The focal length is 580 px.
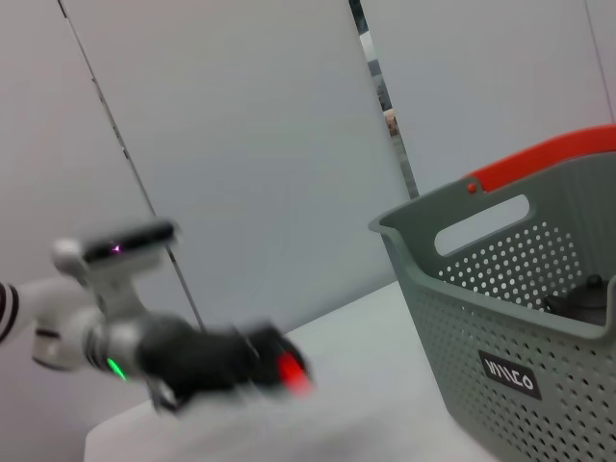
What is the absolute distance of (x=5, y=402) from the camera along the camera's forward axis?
79.1 centimetres

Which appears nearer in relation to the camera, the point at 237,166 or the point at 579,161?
the point at 579,161

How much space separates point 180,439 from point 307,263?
326 mm

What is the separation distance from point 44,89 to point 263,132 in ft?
0.967

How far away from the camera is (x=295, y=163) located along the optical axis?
0.884 metres

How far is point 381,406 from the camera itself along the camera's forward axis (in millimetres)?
598

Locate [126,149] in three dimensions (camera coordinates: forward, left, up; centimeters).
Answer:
(81.0, 25.9, 11.5)

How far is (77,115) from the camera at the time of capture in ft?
2.580

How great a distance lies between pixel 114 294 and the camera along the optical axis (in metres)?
0.501

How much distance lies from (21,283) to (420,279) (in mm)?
589

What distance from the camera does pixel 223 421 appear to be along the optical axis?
0.697m

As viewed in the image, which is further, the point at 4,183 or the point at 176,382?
the point at 4,183

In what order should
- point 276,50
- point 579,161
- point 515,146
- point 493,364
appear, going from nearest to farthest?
point 493,364 → point 579,161 → point 515,146 → point 276,50

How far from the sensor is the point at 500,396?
402 millimetres

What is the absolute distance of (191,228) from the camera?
848mm

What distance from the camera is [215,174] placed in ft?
2.787

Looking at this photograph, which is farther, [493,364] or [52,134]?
[52,134]

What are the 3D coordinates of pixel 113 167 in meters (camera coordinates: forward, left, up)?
(0.807, 0.277, 0.089)

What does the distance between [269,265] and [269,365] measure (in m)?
0.456

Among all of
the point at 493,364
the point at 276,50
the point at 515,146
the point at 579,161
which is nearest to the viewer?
the point at 493,364

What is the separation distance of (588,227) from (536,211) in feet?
0.181

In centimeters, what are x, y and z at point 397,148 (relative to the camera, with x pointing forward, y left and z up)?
(93.3, -13.3, 13.5)

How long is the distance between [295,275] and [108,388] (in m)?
0.313
